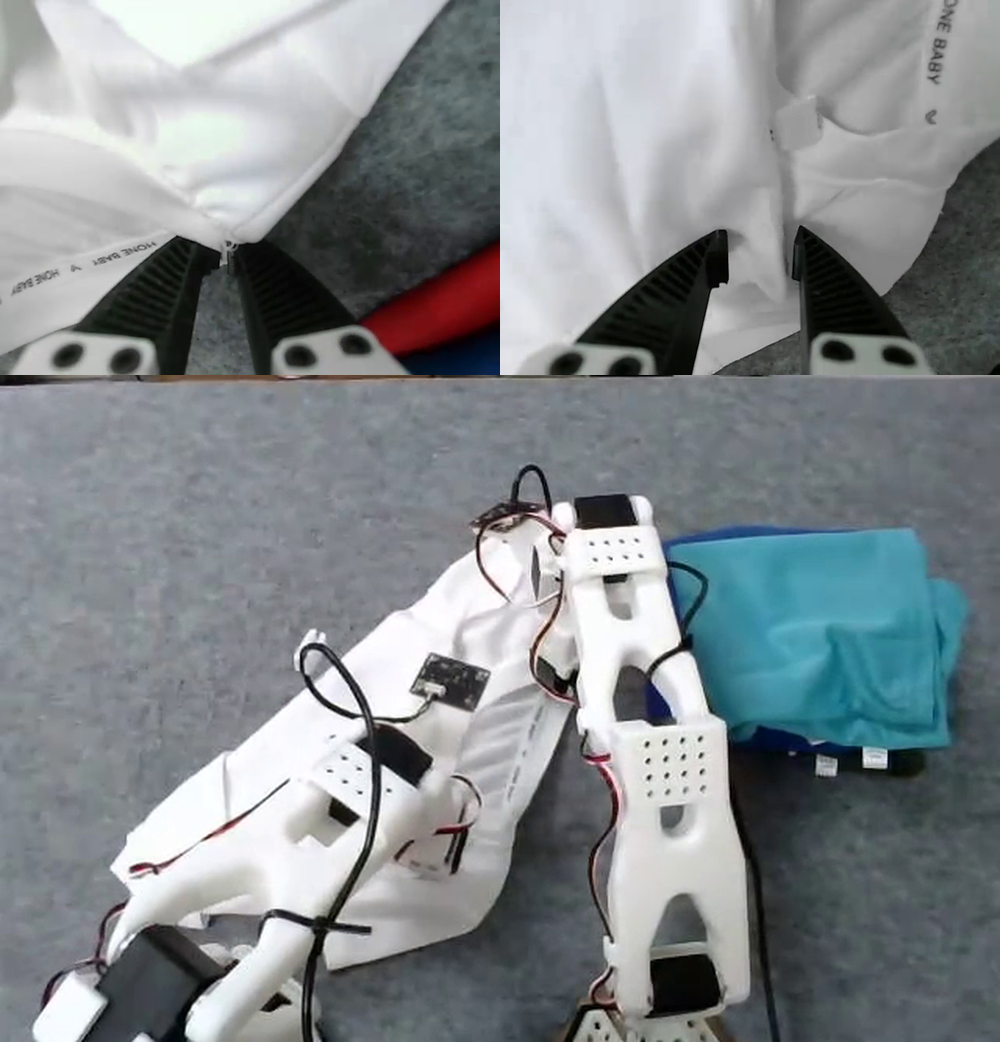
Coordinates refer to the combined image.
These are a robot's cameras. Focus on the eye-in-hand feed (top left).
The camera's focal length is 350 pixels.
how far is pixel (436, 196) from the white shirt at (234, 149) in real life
5.7 cm
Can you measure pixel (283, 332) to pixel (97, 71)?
8.1 cm
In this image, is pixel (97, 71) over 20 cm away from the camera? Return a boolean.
False
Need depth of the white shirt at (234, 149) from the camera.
9.7 cm
